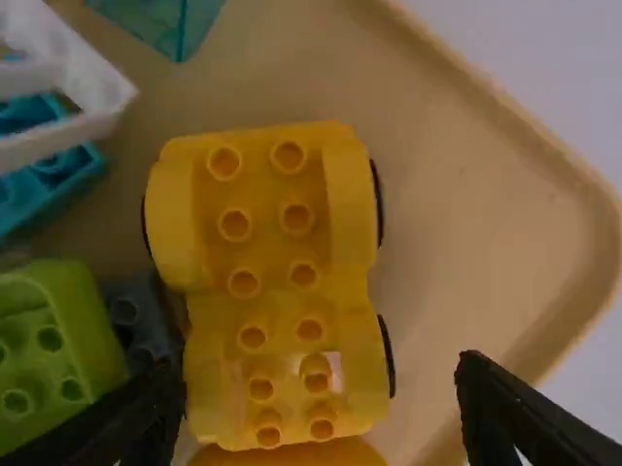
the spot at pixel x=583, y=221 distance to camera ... 12.8 centimeters
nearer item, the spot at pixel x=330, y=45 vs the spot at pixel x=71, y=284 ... the spot at pixel x=71, y=284
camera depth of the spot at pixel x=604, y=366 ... 14.8 centimeters
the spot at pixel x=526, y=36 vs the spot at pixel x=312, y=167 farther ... the spot at pixel x=526, y=36
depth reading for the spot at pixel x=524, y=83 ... 12.4 centimeters
